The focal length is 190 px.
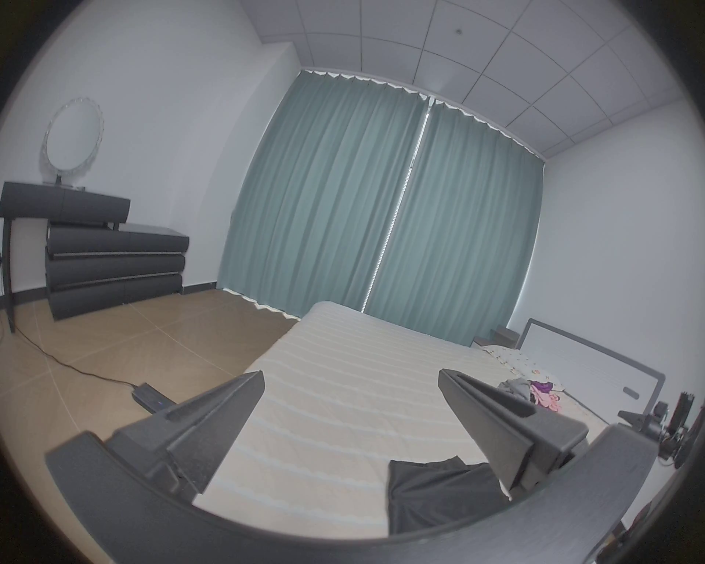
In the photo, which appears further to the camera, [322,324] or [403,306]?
[403,306]

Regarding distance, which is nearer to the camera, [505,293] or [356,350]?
[356,350]

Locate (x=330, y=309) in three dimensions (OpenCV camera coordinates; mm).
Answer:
(-159, 197, 1376)

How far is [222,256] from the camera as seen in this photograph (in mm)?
1870

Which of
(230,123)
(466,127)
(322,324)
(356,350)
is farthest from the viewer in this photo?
(466,127)

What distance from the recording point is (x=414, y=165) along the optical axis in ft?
5.43

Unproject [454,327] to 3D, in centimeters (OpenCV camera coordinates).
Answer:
(108.8, 47.7, 186.3)

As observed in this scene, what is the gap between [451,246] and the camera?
1751 mm

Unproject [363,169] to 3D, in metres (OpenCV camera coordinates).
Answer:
(0.110, -1.111, 1.713)

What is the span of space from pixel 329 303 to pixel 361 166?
1362 mm

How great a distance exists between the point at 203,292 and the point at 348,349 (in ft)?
5.74

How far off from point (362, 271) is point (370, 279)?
108 mm

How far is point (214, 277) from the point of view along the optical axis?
184.6 cm

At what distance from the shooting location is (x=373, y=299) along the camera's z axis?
1.86 meters

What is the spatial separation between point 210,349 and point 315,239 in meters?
1.30

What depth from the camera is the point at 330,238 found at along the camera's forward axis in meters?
1.82

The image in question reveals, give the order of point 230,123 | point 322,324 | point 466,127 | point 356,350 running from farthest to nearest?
point 466,127 → point 230,123 → point 322,324 → point 356,350

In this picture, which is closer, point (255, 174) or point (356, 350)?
point (356, 350)

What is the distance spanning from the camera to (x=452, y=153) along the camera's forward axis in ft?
5.33

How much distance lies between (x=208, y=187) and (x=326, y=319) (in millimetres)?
1568

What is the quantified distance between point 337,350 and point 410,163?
71.25 inches

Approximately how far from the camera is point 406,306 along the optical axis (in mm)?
1856

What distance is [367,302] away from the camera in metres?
1.86
